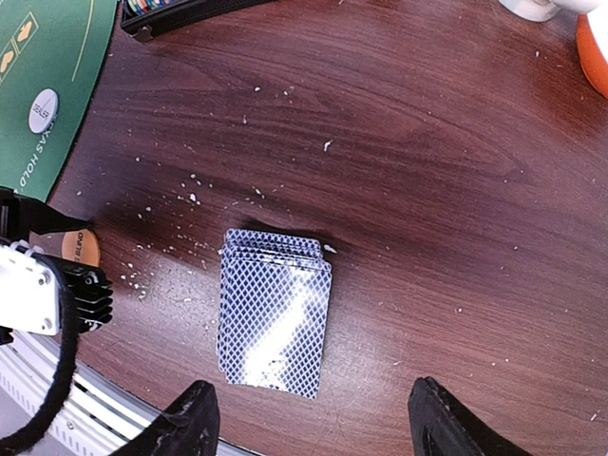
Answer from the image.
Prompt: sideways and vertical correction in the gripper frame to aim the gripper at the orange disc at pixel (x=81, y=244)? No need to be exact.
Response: 20 centimeters to the left / 2 centimeters down

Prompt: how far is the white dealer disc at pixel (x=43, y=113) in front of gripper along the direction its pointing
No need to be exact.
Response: 20 centimeters

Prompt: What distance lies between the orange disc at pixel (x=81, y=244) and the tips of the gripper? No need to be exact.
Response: 25 centimeters

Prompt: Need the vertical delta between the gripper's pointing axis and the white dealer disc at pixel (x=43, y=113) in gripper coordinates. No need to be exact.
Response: 10 centimeters up

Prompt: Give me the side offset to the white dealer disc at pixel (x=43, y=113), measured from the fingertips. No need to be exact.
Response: 27 centimeters to the left

